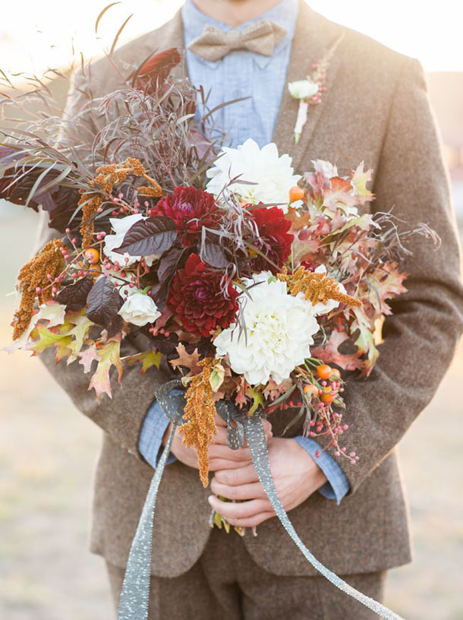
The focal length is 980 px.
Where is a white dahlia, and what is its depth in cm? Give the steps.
Pixel: (269, 332)
Endpoints: (249, 382), (285, 283)
Span in the image = sqrt((285 - 249)^2 + (382 - 283)^2) = 105 px
Physical span: about 10.6 cm
Distance = focal length * physical span / span in the image = 980 * 10.6 / 105 = 98.9 cm
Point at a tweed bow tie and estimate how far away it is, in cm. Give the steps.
Pixel: (238, 40)
Endpoints: (188, 47), (287, 33)
Span in the image = sqrt((287 - 188)^2 + (47 - 33)^2) = 100 px
Physical span: about 13.0 cm
Distance = focal length * physical span / span in the image = 980 * 13.0 / 100 = 127.4 cm
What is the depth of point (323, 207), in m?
1.05
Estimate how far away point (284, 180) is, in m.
1.03
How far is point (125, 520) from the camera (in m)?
1.29
